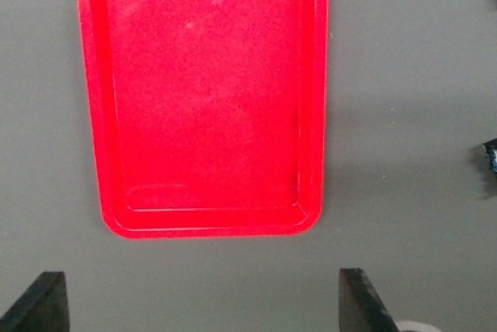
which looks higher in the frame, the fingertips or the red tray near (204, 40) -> the red tray near (204, 40)
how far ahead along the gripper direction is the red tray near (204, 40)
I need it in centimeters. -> 37.5 centimeters
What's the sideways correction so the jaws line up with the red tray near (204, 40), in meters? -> 0.024 meters left
